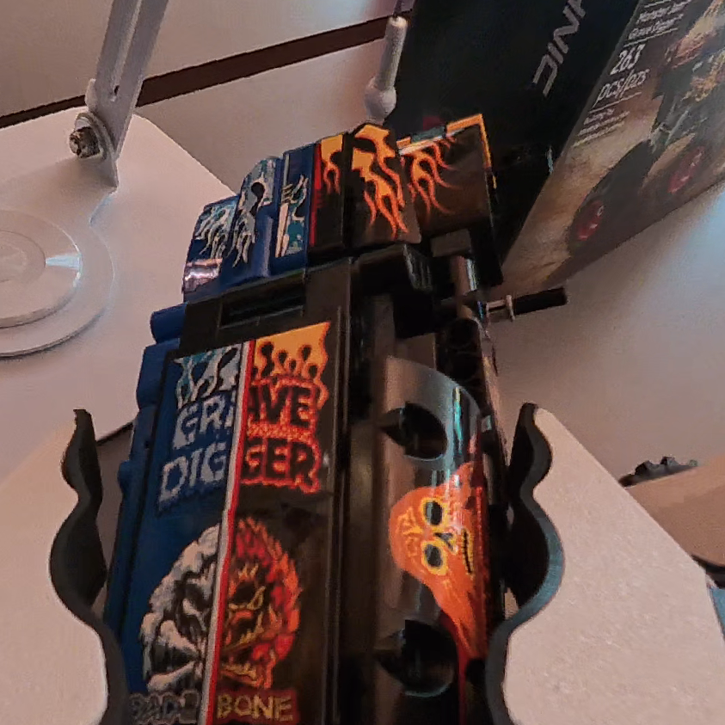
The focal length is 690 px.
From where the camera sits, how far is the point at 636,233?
388 mm

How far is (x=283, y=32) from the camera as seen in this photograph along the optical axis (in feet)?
1.497

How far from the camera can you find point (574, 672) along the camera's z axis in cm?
7.3

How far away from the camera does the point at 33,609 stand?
0.254 ft

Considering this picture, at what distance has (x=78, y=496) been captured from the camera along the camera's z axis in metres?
0.099

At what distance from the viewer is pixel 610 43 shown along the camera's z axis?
22.4 cm

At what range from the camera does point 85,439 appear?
4.62 inches

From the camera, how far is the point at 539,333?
0.324 m

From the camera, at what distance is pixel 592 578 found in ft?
0.289
